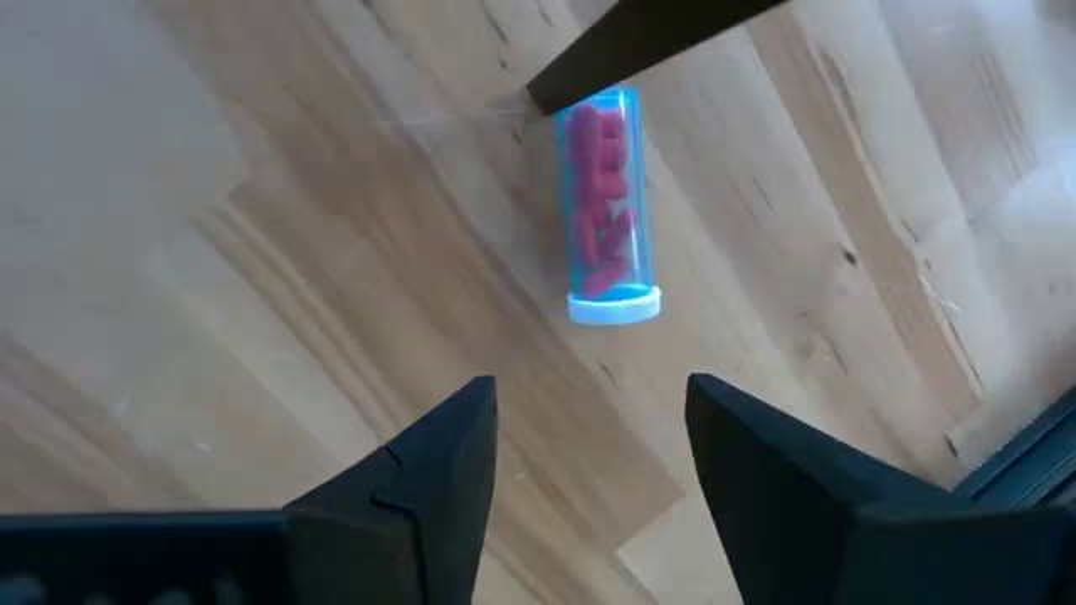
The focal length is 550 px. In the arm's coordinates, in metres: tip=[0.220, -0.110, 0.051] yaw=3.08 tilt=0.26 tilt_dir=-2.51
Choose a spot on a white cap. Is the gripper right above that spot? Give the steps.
White cap: at (626, 311)
Going straight down, the gripper lands at: (543, 328)
Error right in the picture ≈ 0.022 m
Error up in the picture ≈ 0.007 m
Picture right, in the arm's axes = (cos(yaw), sin(yaw)) = (cos(3.08), sin(3.08)) = (-0.998, 0.062)
Picture up, in the arm's axes = (-sin(yaw), cos(yaw)) = (-0.062, -0.998)
Move = error right × picture right + error up × picture up = 0.022 × (-0.998, 0.062) + 0.007 × (-0.062, -0.998) = (-0.022, -0.006) m
Goal = tip + move = (0.220, -0.110) + (-0.022, -0.006) = (0.198, -0.116) m
Distance to move = √((-0.022)² + (-0.006)²) = 0.023 m
Lined up (within 0.02 m)? 0.023 ≥ 0.02, so no
